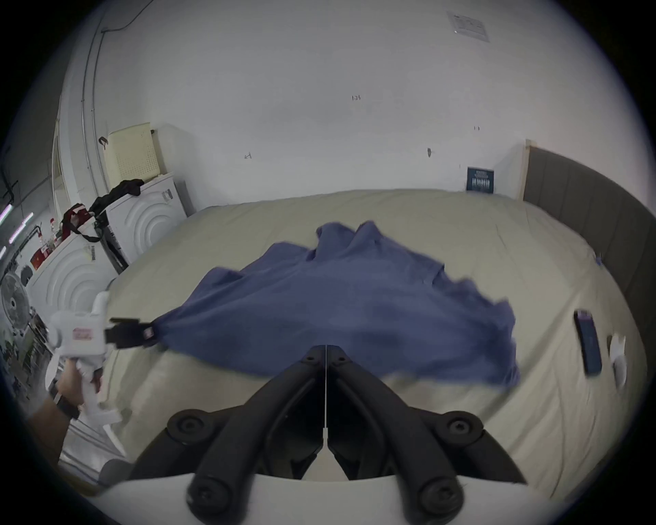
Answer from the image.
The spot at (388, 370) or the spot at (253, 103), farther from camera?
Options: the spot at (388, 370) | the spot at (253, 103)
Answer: the spot at (253, 103)
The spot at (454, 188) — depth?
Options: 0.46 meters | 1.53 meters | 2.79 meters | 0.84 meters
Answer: 0.84 meters
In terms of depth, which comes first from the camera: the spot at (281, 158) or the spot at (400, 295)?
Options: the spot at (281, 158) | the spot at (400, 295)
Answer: the spot at (400, 295)
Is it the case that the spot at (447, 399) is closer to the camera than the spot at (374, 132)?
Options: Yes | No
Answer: Yes
